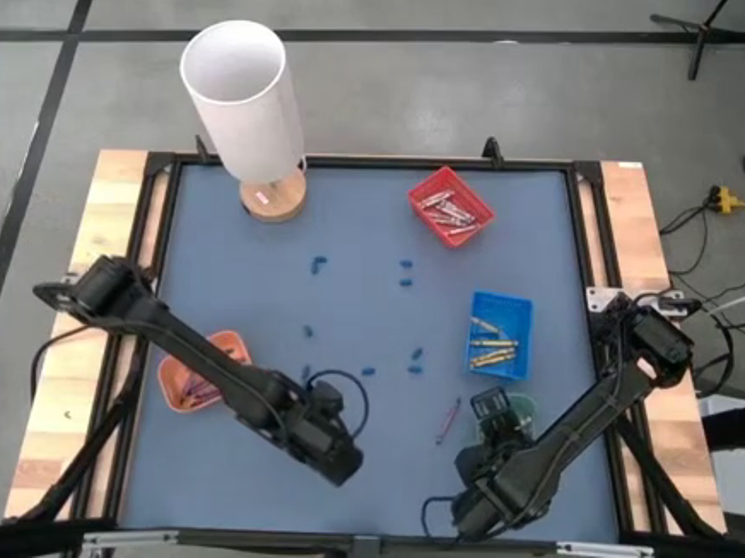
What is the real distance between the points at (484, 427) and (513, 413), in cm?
5.2
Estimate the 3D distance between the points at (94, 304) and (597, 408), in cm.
61.4
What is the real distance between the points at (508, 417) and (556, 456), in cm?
20.7
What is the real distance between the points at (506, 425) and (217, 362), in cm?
44.6
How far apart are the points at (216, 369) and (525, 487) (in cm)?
39.8
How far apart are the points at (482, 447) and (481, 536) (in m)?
0.13
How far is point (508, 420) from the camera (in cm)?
83.9
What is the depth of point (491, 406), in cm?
82.1
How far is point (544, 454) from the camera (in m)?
0.64
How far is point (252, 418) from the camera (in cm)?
68.2
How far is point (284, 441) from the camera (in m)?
0.71
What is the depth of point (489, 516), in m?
0.70
